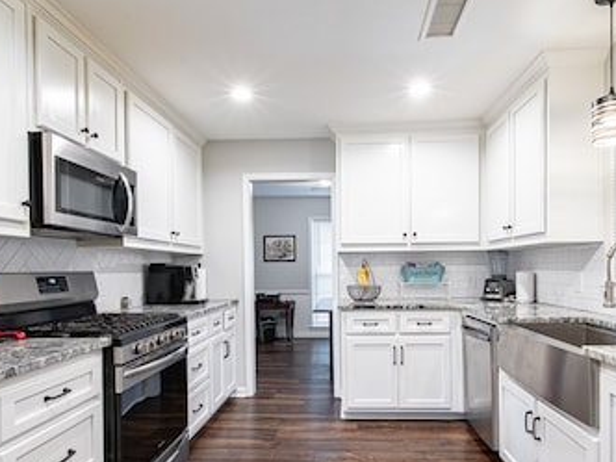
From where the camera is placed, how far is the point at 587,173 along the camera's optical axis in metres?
2.65

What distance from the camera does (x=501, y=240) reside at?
131 inches

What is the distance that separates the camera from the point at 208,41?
8.30 ft

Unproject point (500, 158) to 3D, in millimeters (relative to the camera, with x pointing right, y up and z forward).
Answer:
(1500, 538, 3405)

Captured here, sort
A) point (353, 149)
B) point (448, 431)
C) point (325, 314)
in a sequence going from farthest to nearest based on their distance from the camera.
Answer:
point (325, 314)
point (353, 149)
point (448, 431)

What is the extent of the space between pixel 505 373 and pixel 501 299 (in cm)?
125

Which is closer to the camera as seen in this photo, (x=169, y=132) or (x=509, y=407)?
(x=509, y=407)

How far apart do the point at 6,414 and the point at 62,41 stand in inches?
68.6

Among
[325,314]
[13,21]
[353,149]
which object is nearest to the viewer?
[13,21]

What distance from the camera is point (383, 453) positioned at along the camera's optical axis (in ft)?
8.83

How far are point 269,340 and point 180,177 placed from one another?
13.2 feet

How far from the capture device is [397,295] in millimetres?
4044

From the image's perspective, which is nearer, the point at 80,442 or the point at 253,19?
the point at 80,442

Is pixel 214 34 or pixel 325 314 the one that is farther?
pixel 325 314

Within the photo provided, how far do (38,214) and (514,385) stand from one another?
8.22 feet

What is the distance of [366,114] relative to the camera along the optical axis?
362cm

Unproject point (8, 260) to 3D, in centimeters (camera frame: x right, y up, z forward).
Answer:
(-145, -16, 221)

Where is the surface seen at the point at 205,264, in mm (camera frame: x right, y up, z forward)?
(-967, -349, 4243)

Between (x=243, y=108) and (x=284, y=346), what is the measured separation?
4171 millimetres

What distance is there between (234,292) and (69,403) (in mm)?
2590

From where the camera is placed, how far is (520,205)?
3036mm

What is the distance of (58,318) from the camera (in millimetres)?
2381

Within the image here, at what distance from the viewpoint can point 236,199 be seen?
14.1 feet
